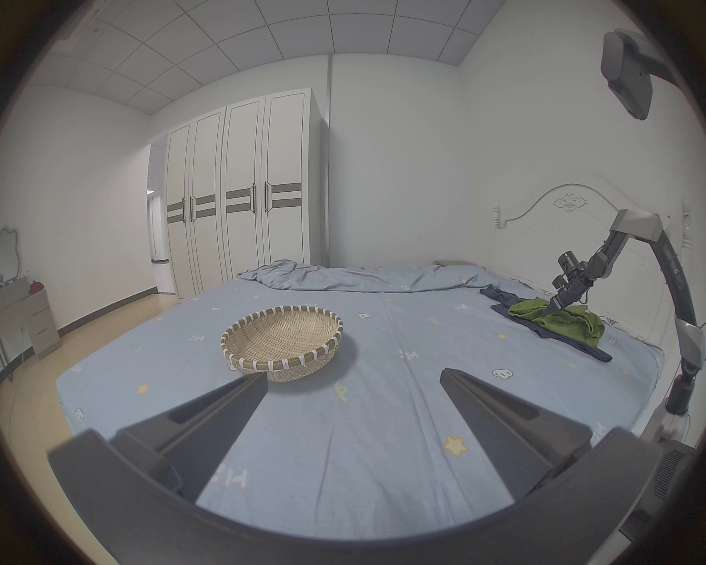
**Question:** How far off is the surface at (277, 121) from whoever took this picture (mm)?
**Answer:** 1168 mm

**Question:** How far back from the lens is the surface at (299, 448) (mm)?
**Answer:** 210 mm

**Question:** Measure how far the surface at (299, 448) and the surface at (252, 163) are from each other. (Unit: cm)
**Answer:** 175.5 cm

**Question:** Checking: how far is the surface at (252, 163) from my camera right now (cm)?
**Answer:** 126.2 cm

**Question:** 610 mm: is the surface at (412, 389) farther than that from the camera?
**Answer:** no

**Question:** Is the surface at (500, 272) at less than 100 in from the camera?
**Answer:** yes

